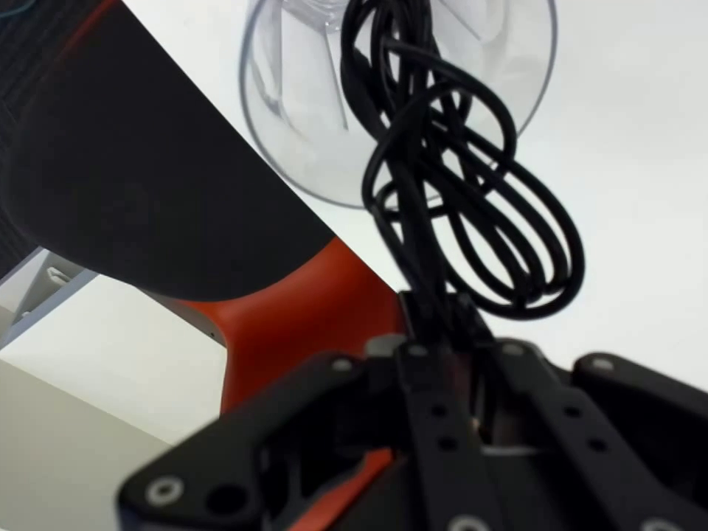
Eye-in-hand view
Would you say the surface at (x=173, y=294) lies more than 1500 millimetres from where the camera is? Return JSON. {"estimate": false}
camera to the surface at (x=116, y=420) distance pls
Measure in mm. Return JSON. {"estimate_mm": 1085}
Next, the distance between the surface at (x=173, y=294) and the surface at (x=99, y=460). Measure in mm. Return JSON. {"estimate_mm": 416}
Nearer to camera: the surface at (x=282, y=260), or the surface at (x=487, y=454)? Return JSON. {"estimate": "surface at (x=487, y=454)"}
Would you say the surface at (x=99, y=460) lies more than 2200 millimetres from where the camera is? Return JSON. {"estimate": false}
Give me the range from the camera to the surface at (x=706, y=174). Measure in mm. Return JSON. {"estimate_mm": 375}
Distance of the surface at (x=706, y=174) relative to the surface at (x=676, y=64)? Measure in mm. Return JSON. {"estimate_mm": 94}
